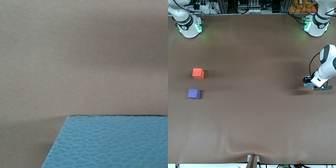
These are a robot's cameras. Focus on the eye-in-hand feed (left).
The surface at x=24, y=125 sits 18.5 cm from the camera.
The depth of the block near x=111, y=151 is 13.7 cm.
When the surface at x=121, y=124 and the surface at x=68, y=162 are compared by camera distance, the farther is the surface at x=121, y=124.
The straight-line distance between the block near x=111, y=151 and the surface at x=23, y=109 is 6.8 cm.
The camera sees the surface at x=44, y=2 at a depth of 16.4 cm.
